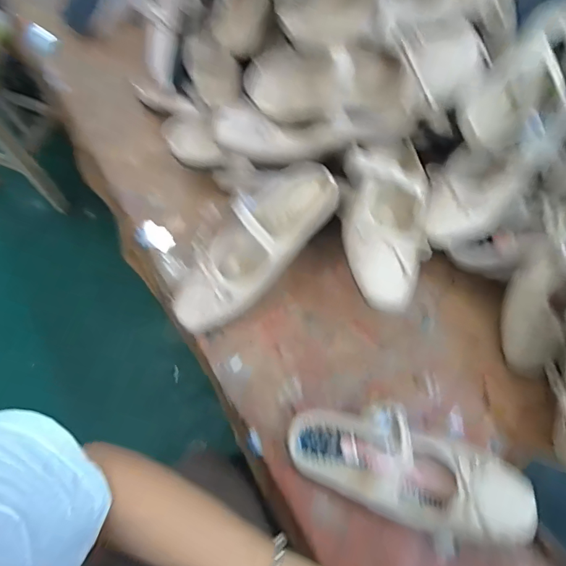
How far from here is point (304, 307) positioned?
52.6 cm

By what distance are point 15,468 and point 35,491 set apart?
0.083ft

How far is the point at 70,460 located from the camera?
305mm

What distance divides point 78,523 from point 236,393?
23.4 centimetres

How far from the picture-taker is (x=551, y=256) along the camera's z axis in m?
0.437

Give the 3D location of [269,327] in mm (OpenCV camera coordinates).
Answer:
(-16, 53, 516)

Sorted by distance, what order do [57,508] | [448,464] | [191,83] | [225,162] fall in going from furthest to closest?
[191,83], [225,162], [448,464], [57,508]

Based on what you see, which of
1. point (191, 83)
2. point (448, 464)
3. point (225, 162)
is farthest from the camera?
point (191, 83)

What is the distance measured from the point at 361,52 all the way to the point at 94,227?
1213mm

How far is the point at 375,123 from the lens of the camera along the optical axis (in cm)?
50.6

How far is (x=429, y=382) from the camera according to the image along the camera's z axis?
49.1 cm

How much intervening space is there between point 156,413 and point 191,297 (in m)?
0.794

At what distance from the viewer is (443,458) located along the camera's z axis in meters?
0.418

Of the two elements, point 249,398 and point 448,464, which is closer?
point 448,464

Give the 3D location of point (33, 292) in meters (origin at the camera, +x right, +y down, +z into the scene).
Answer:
(-0.846, 0.033, 1.462)

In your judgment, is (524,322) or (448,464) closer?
(448,464)

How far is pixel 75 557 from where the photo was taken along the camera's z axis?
10.84 inches

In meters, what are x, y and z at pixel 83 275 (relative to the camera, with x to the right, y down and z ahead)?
(-0.686, -0.026, 1.480)

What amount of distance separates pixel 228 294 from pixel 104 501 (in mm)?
243

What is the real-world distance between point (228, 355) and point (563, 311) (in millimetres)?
361

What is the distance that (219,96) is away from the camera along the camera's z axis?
577mm

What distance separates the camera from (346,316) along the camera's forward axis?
0.524m
